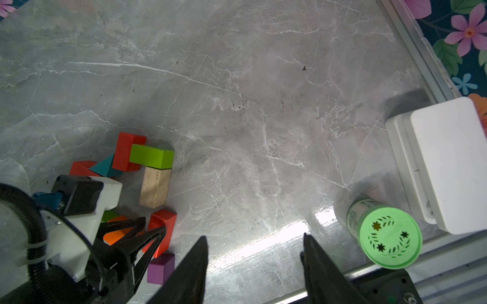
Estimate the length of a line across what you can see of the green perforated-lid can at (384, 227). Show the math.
Actual span: about 6.6 cm
Edges: (372, 261), (393, 207)
Span in the image = sqrt((393 - 372)^2 + (261 - 207)^2) = 58 px
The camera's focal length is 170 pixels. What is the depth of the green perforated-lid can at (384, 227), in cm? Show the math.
Depth = focal length * actual span / span in the image = 170 * 6.6 / 58 = 19.3 cm
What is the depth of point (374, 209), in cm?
21.2
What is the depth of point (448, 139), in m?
0.204
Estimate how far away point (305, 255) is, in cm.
8.1
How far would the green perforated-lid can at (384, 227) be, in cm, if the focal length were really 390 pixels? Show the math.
Depth = focal length * actual span / span in the image = 390 * 6.6 / 58 = 44.4 cm
